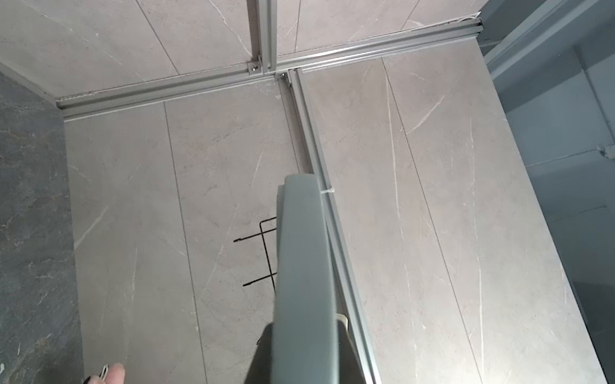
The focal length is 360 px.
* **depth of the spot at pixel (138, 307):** 0.712 metres.
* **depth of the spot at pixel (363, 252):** 0.758 metres.
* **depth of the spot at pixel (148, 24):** 0.556 metres.
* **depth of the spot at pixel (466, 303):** 0.764 metres.
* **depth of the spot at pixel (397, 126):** 0.800 metres.
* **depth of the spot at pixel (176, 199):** 0.741 metres.
